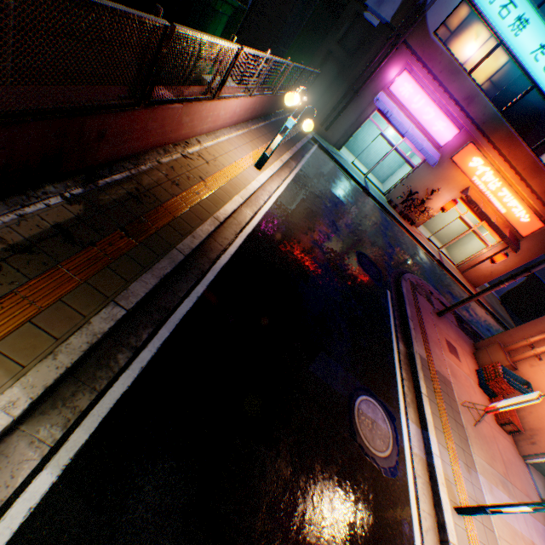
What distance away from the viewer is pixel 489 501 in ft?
19.0

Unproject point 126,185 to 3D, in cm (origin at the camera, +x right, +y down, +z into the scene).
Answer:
(-245, -147, 458)

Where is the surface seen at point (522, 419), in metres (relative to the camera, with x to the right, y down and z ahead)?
(7.84, 4.61, 8.55)

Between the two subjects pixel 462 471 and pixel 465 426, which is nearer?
pixel 462 471

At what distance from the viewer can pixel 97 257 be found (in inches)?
139

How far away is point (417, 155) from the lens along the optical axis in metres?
16.6

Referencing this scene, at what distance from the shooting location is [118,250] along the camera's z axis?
3.79 m

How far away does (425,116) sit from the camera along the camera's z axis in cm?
1519

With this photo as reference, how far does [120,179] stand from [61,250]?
181 cm

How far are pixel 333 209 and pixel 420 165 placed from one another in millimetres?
9652

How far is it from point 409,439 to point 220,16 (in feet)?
125

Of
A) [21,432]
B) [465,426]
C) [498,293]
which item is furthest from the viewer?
[498,293]

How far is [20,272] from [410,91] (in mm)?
18457

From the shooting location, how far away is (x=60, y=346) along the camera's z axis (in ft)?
9.08

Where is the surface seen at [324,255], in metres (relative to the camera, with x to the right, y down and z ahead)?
(1.58, -0.53, 8.21)

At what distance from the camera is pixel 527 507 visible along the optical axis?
4328mm

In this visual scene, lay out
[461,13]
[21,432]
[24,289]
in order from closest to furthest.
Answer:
[21,432], [24,289], [461,13]

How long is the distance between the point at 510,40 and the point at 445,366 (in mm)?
15461

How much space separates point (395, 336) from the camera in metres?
8.00

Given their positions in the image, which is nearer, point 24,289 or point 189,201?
point 24,289

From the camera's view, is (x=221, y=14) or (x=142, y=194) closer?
(x=142, y=194)

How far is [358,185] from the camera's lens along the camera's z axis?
645 inches

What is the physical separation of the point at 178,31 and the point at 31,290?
150 inches
